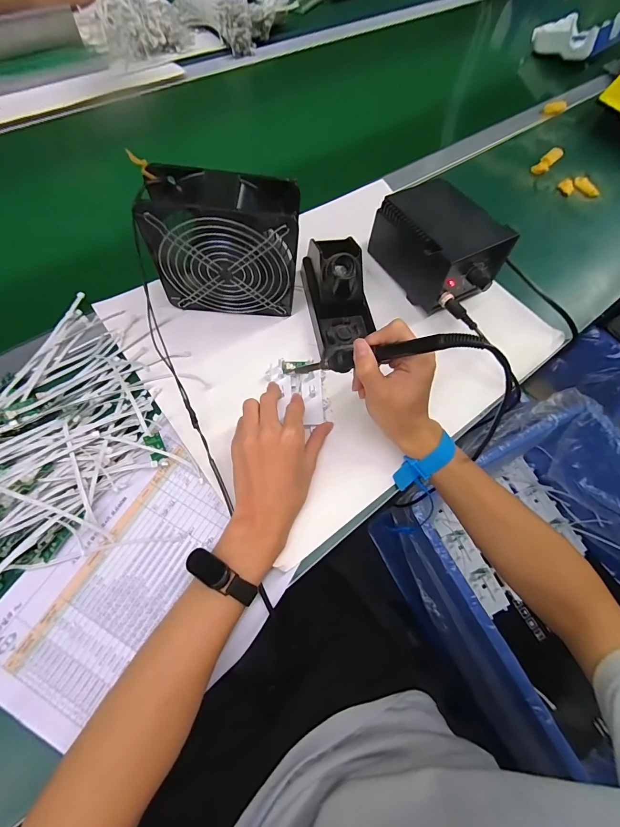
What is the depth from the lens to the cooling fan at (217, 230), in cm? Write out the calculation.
Opposite edges: (134, 220), (299, 220)
Physical size across the view ≈ 18.4 cm
Size in the image = 299 - 134 = 165 px
Focal length ≈ 360 px
Depth = focal length * physical size / size in the image = 360 * 18.4 / 165 = 40.1 cm
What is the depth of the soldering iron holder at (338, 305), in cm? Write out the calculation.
Opposite edges: (326, 240), (346, 348)
Physical size across the view ≈ 13.7 cm
Size in the image = sqrt((346 - 326)^2 + (348 - 240)^2) = 110 px
Depth = focal length * physical size / size in the image = 360 * 13.7 / 110 = 44.8 cm
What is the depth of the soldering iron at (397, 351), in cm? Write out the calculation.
Opposite edges: (284, 369), (485, 340)
Physical size across the view ≈ 18.7 cm
Size in the image = sqrt((485 - 284)^2 + (369 - 340)^2) = 203 px
Depth = focal length * physical size / size in the image = 360 * 18.7 / 203 = 33.2 cm
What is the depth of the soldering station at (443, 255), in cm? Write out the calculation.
Opposite edges: (380, 206), (489, 287)
Physical size across the view ≈ 18.4 cm
Size in the image = sqrt((489 - 380)^2 + (287 - 206)^2) = 136 px
Depth = focal length * physical size / size in the image = 360 * 18.4 / 136 = 48.7 cm
